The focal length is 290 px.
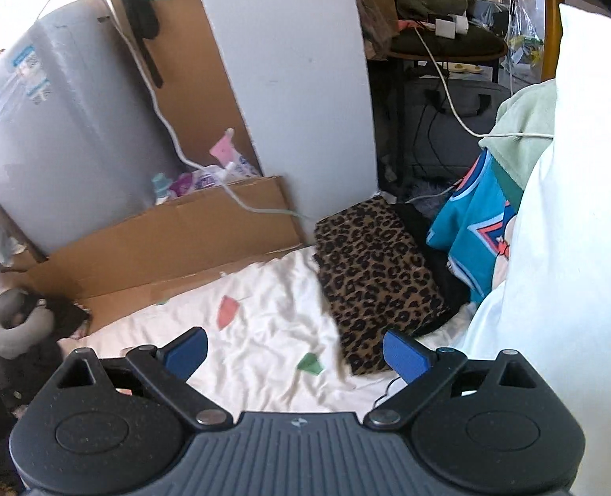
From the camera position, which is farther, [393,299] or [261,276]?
[261,276]

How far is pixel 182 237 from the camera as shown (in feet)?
2.199

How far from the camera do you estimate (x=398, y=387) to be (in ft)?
1.515

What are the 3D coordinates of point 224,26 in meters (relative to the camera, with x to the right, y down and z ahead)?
(-0.123, -0.347, 0.349)

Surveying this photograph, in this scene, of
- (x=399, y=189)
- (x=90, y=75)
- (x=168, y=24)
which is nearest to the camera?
(x=90, y=75)

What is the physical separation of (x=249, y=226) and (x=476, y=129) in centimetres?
67.9

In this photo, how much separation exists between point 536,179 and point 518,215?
0.045 m

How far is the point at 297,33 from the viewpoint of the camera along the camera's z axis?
38.2cm

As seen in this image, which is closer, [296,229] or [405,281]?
[405,281]

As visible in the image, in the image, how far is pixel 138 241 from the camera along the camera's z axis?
0.663m

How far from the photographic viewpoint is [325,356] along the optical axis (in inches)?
20.78

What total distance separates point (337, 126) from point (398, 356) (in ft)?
1.648

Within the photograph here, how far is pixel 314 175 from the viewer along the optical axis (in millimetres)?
603

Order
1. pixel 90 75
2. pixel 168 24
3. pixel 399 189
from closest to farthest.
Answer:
pixel 90 75 → pixel 168 24 → pixel 399 189

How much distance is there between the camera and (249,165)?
0.678 meters

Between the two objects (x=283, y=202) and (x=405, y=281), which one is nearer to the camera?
(x=405, y=281)

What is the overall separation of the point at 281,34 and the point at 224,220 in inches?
16.13

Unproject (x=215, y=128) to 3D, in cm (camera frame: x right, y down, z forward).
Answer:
(-26.1, -35.5, 79.0)

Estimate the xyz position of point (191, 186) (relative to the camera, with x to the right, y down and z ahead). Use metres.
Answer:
(-0.263, -0.145, 0.639)

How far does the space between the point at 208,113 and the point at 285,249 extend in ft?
1.484

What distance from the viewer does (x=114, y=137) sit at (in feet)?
1.836

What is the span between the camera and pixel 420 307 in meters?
0.491

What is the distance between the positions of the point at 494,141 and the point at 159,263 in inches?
30.74
